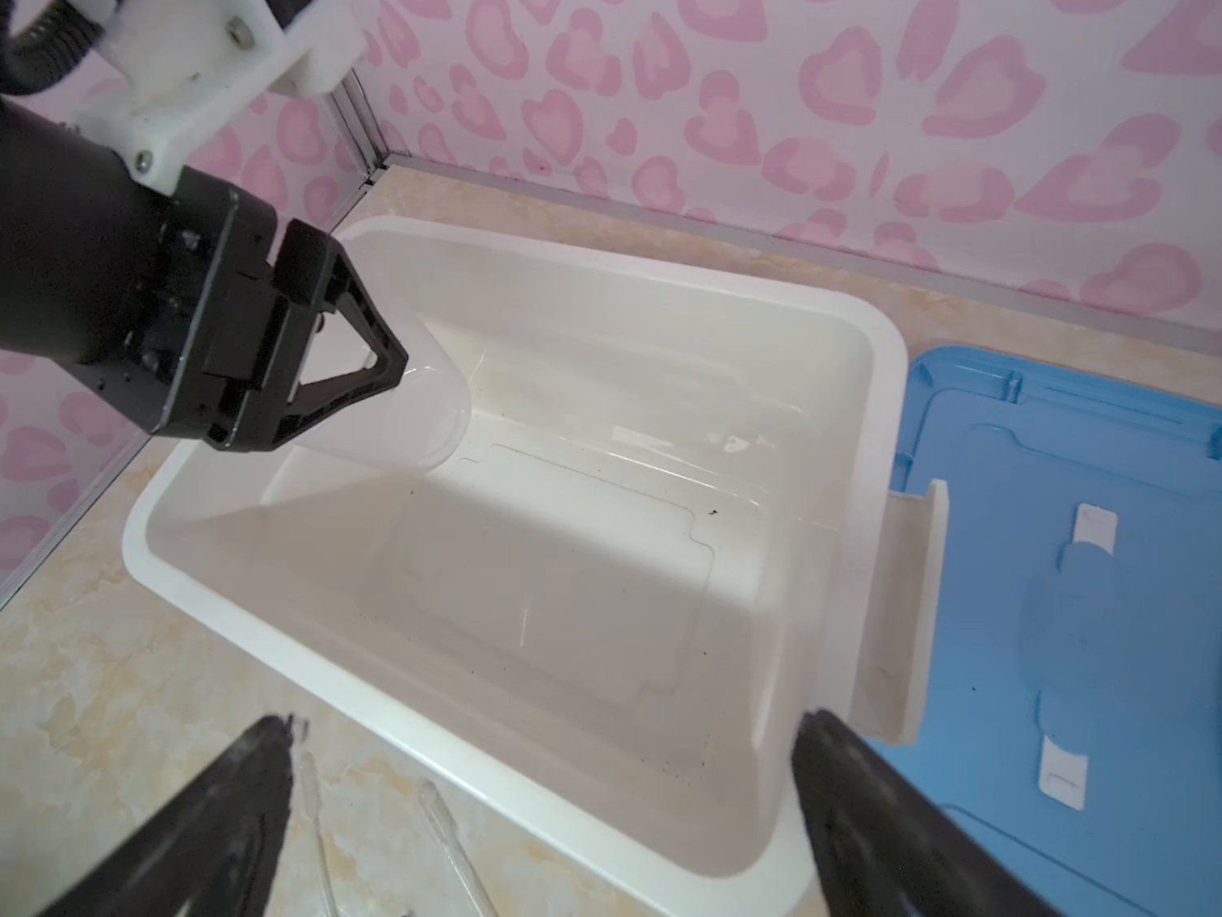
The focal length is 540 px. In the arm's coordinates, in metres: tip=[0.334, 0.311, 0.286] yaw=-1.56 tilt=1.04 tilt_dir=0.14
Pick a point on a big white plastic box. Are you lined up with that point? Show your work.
Big white plastic box: pixel (585, 612)
Spot straight below the gripper: (637, 779)
Gap right in the picture ≈ -0.026 m
Gap up in the picture ≈ 0.093 m
Picture right, in the arm's axes = (cos(yaw), sin(yaw)) = (cos(-1.56), sin(-1.56)) = (0.011, -1.000)
Picture up, in the arm's axes = (-sin(yaw), cos(yaw)) = (1.000, 0.011)
Move = gap right * picture right + gap up * picture up = -0.026 * (0.011, -1.000) + 0.093 * (1.000, 0.011) = (0.093, 0.027) m
Goal = tip + move = (0.334, 0.311) + (0.093, 0.027) = (0.427, 0.338) m
Length of the move = sqrt(0.093^2 + 0.027^2) = 0.097 m
Lined up (within 0.02 m)? 0.097 >= 0.02, so no
